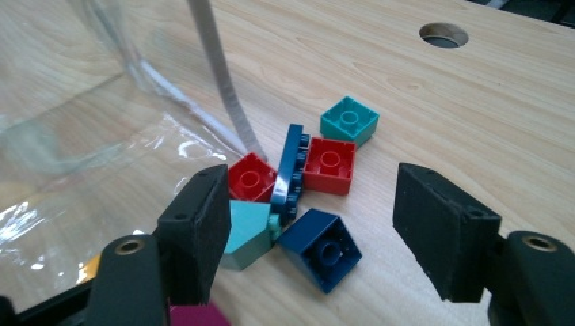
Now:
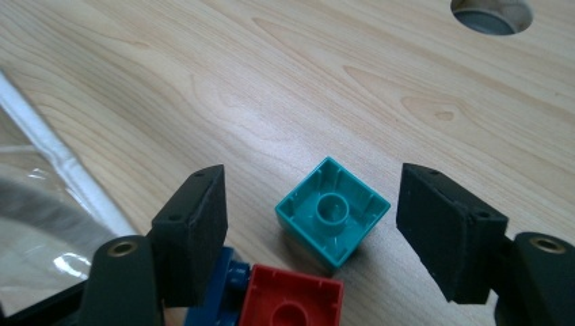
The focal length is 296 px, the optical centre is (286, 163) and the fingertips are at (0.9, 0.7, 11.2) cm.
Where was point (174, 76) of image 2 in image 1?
[250, 67]
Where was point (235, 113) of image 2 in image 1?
[289, 85]
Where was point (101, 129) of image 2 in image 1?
[211, 94]
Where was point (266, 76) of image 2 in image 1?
[306, 68]
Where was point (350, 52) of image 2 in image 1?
[357, 55]
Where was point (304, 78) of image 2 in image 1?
[329, 68]
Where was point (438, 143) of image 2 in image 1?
[408, 100]
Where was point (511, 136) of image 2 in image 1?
[451, 97]
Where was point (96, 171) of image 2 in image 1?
[212, 114]
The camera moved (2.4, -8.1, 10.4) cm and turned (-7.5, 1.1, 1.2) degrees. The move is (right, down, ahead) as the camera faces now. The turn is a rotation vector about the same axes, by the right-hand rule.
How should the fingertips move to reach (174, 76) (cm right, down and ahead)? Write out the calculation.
Same point in image 1: (250, 67)
Lens distortion: small
Without the rotation = (250, 67) rotated by (7.5, -1.1, -1.2) degrees = (240, 23)
Parallax in x = 240 - 174 = 66 px
Pixels from centre = 240 - 286 = -46 px
Depth = (focal length * move right - pixels from centre * move ahead) / parallax = (296 * 2.4 - (-46) * 10.4) / 66 = (710.4 - (-478.4)) / 66 = 1188.8 / 66 = 18.0 cm
Right of the camera = (x - centre x) * depth / focal length = (174 - 286) * 18.0 / 296 = -6.8 cm
Down from the camera = (y - centre y) * depth / focal length = (76 - 163) * 18.0 / 296 = -5.3 cm
From the fingertips = (right, down, depth) - fingertips = (-6.8, -5.3, 18.0) - (0.9, 0.7, 11.2) = (-7.7, -6.0, 6.8) cm
If I closed now, would that point be between the fingertips? no
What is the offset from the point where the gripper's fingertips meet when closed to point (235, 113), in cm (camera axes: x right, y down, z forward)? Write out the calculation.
Same point in image 1: (289, 85)
Lens distortion: small
Without the rotation = (289, 85) rotated by (7.5, -1.1, -1.2) degrees = (281, 42)
Parallax in y = 42 - 113 = -71 px
Pixels from centre = 42 - 163 = -121 px
Depth = (focal length * move down - pixels from centre * move ahead) / parallax = (296 * (-8.1) - (-121) * 10.4) / (-71) = (-2397.6 - (-1258.4)) / (-71) = -1139.2 / (-71) = 16.0 cm
Right of the camera = (x - centre x) * depth / focal length = (235 - 286) * 16.0 / 296 = -2.8 cm
Down from the camera = (y - centre y) * depth / focal length = (113 - 163) * 16.0 / 296 = -2.7 cm
From the fingertips = (right, down, depth) - fingertips = (-2.8, -2.7, 16.0) - (0.9, 0.7, 11.2) = (-3.7, -3.4, 4.8) cm
If I closed now, would that point be between the fingertips? no
